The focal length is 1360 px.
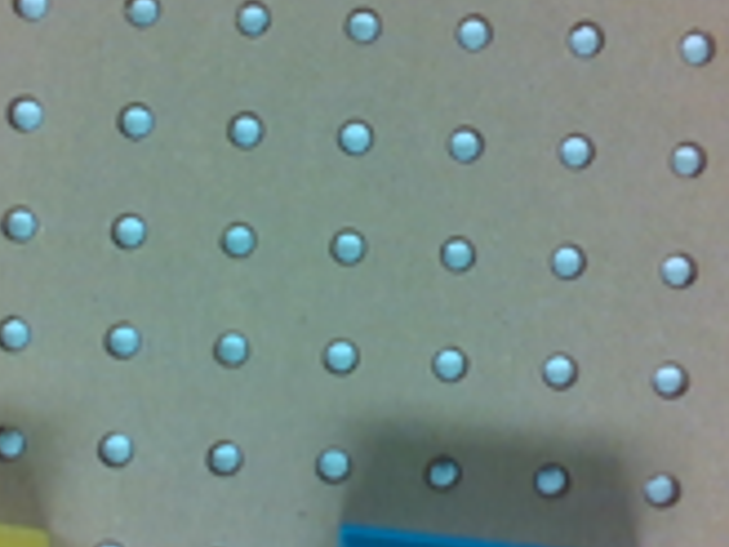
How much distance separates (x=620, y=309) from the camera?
1.051ft

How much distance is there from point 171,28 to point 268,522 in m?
0.116

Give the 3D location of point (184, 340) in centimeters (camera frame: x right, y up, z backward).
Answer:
(-4.2, -1.5, -31.2)

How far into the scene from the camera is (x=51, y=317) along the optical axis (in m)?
0.310

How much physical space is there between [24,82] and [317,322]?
8.7 cm

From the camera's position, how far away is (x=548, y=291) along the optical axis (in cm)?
31.9

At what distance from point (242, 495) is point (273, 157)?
0.258 feet

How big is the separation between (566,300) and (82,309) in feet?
0.367

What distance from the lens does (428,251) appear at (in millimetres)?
316

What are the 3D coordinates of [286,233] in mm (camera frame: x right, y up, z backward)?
(-18, 9, -314)

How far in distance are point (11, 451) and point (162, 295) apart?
5.1 centimetres

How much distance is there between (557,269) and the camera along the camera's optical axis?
0.322 m

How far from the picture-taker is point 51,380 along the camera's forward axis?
0.310 meters

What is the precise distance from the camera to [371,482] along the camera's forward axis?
1.039ft

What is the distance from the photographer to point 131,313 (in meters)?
0.311

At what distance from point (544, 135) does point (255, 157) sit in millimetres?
66

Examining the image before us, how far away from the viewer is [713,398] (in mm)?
323

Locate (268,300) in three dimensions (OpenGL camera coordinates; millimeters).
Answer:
(-22, -6, -314)
